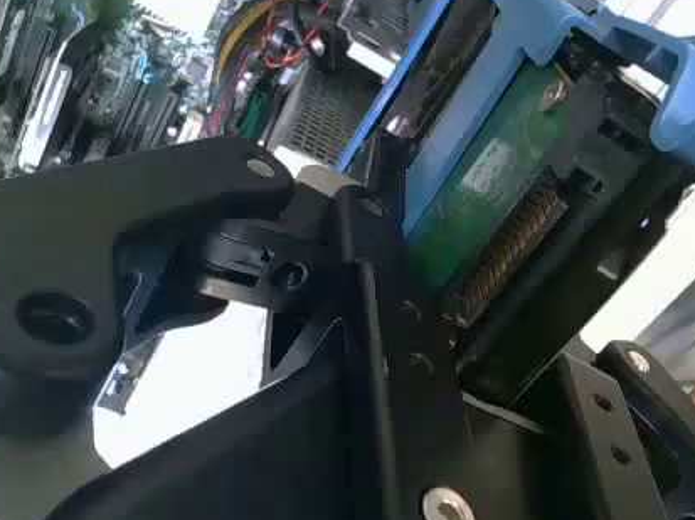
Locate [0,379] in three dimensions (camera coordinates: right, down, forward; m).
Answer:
(-0.031, 0.011, 0.064)

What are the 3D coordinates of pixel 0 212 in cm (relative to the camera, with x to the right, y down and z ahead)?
(-3.9, -0.5, 7.7)

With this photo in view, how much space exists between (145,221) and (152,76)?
0.39 m

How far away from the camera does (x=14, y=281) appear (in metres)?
0.07

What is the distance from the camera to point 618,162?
0.284 ft

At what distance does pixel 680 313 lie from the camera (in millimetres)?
775

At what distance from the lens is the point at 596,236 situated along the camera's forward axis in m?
0.09

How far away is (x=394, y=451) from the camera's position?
0.07 m

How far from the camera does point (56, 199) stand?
0.272ft

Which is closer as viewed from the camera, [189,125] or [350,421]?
[350,421]

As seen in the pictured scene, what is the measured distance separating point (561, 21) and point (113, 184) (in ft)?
0.23

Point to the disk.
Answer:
(578, 36)

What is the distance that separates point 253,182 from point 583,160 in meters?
0.05

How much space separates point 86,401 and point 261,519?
2.1 centimetres

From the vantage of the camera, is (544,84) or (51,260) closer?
(51,260)

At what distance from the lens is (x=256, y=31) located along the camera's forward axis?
0.36 metres

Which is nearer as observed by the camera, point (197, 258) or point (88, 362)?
point (88, 362)

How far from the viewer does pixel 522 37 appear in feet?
0.36
